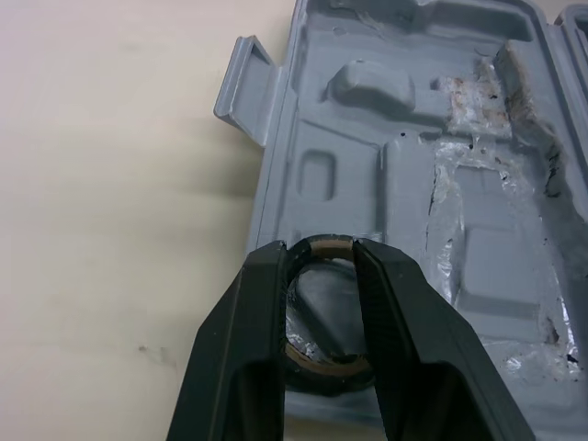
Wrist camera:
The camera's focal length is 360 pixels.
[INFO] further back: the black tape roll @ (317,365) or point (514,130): point (514,130)
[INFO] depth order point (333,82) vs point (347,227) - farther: point (333,82)
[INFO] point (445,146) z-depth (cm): 14.9
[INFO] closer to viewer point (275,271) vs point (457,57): point (275,271)
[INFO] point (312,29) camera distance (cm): 18.2
